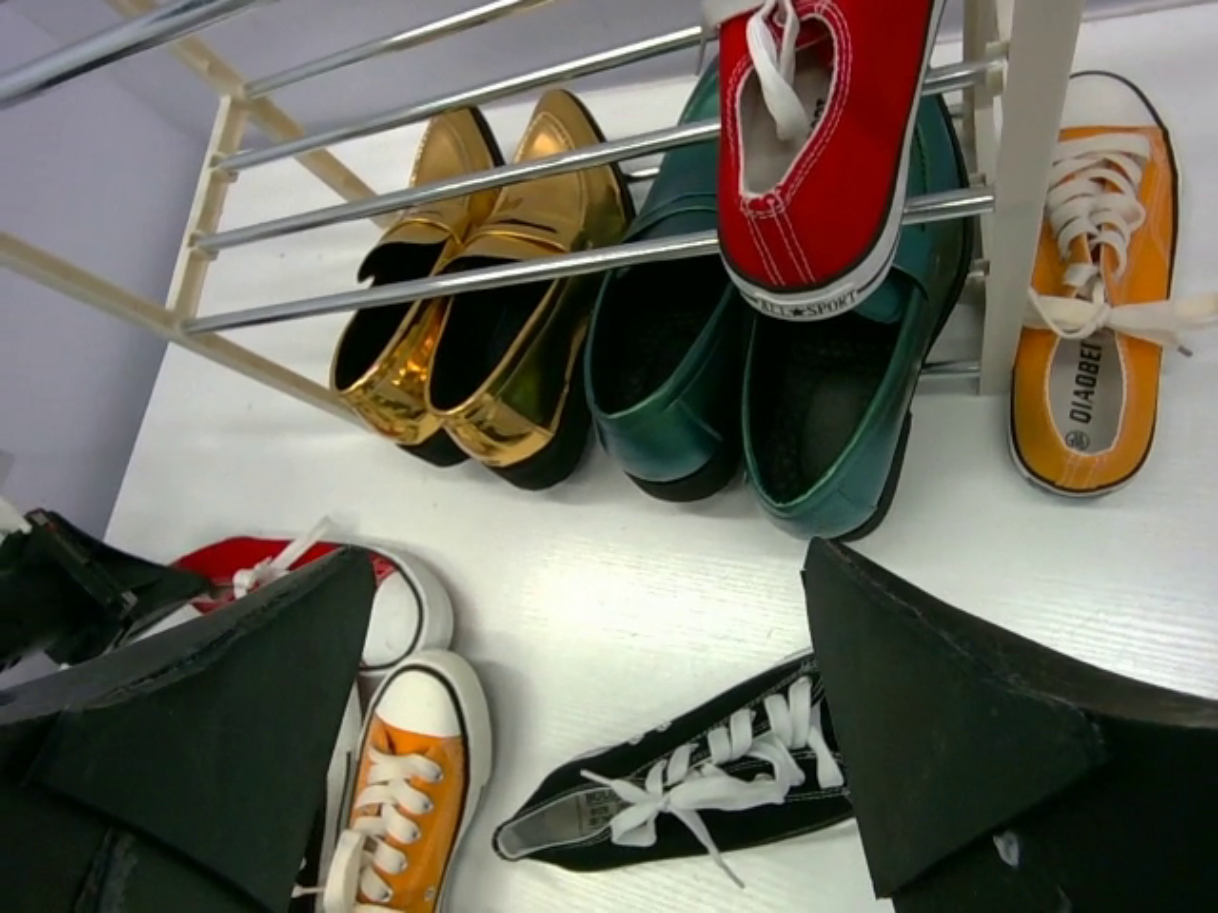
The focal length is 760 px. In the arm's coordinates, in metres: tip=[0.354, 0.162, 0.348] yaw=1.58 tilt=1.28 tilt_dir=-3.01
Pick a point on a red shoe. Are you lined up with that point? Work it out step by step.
Red shoe: at (819, 75)
Going straight down, the gripper lands at: (841, 689)
Offset right in the image: about 0.055 m (as if seen from straight overhead; perspective puts the point's pixel left of the landing spot)
Offset up in the image: about 0.181 m
Image right, in the arm's axes = (cos(yaw), sin(yaw)) = (cos(1.58), sin(1.58)) = (-0.009, 1.000)
Image up, in the arm's axes = (-sin(yaw), cos(yaw)) = (-1.000, -0.009)
Move = offset right * image right + offset up * image up = 0.055 * (-0.009, 1.000) + 0.181 * (-1.000, -0.009) = (-0.181, 0.053) m
Target = tip + move = (0.354, 0.162) + (-0.181, 0.053) = (0.173, 0.215) m
Distance to move = sqrt((-0.181)^2 + 0.053^2) = 0.189 m
Lined up (within 0.02 m)? 0.189 >= 0.02, so no
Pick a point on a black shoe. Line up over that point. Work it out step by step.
Black shoe: at (733, 771)
Going straight down, the gripper lands at: (841, 689)
Offset right in the image: about -0.047 m
Offset up in the image: about -0.042 m
Image right, in the arm's axes = (cos(yaw), sin(yaw)) = (cos(1.58), sin(1.58)) = (-0.009, 1.000)
Image up, in the arm's axes = (-sin(yaw), cos(yaw)) = (-1.000, -0.009)
Move = offset right * image right + offset up * image up = -0.047 * (-0.009, 1.000) + (-0.042) * (-1.000, -0.009) = (0.042, -0.047) m
Target = tip + move = (0.354, 0.162) + (0.042, -0.047) = (0.396, 0.115) m
Distance to move = sqrt(0.042^2 + (-0.047)^2) = 0.063 m
Lined up to begin with (within 0.02 m)? 0.063 >= 0.02, so no
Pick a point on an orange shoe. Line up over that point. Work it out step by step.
Orange shoe: at (1100, 324)
Going straight down, the gripper lands at: (841, 689)
Offset right in the image: about 0.153 m
Offset up in the image: about 0.154 m
Image right, in the arm's axes = (cos(yaw), sin(yaw)) = (cos(1.58), sin(1.58)) = (-0.009, 1.000)
Image up, in the arm's axes = (-sin(yaw), cos(yaw)) = (-1.000, -0.009)
Move = offset right * image right + offset up * image up = 0.153 * (-0.009, 1.000) + 0.154 * (-1.000, -0.009) = (-0.155, 0.152) m
Target = tip + move = (0.354, 0.162) + (-0.155, 0.152) = (0.199, 0.314) m
Distance to move = sqrt((-0.155)^2 + 0.152^2) = 0.217 m
Lined up to begin with (within 0.02 m)? 0.217 >= 0.02, so no
